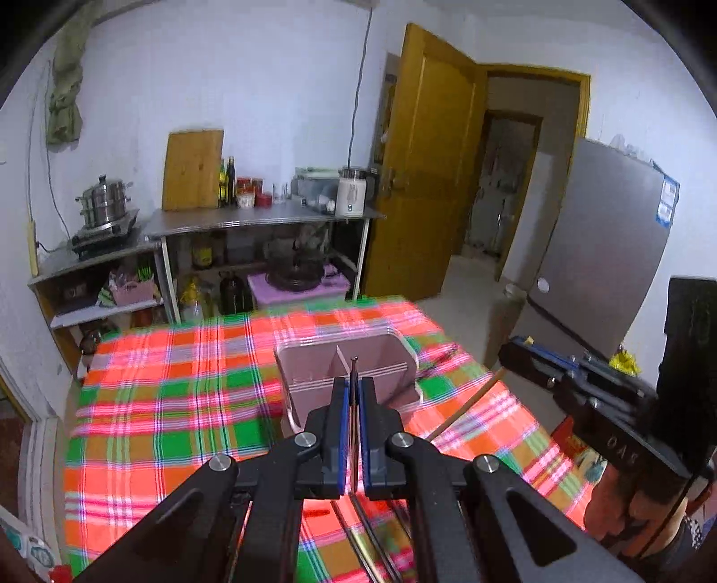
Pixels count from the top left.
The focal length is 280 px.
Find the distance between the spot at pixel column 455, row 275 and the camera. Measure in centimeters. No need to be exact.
275 cm
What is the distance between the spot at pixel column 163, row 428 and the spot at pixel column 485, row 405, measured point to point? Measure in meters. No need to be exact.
0.51 m
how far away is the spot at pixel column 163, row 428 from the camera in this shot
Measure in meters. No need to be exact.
0.29 m
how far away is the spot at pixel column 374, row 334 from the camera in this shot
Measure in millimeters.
331 mm
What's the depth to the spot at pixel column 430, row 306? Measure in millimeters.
2135 mm
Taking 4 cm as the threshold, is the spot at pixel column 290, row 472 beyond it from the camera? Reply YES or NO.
YES
